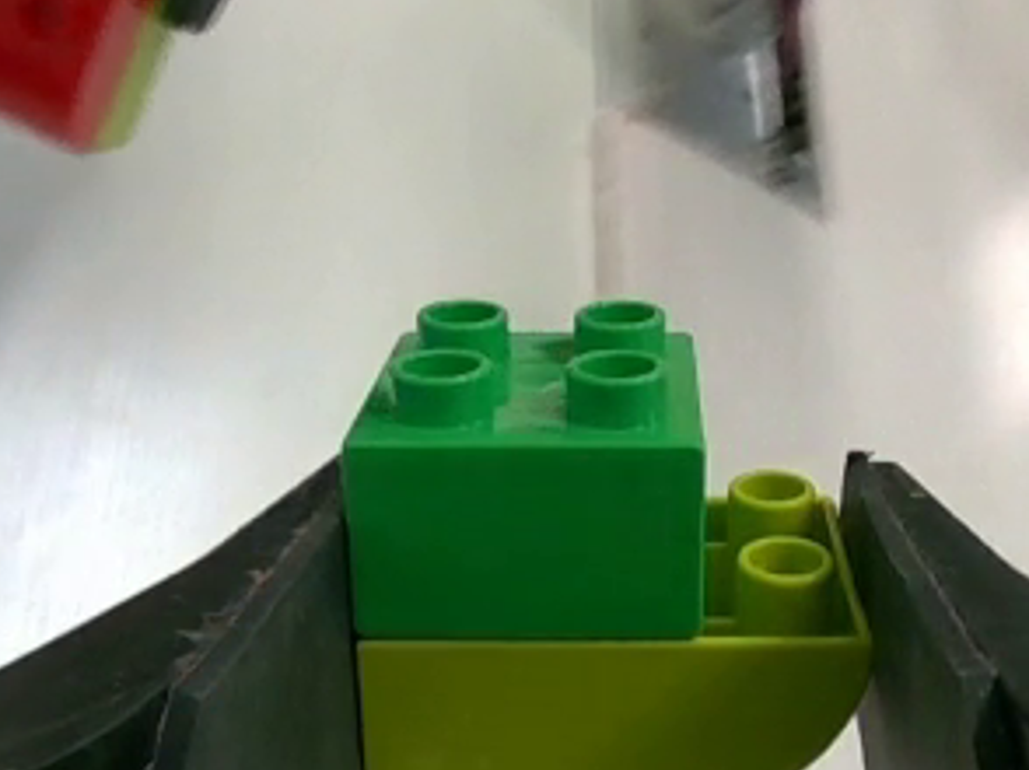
> Before I do anything, I need to know how wide the green brick at x=519, y=463 is. I need it in centimetres.
3.1 cm
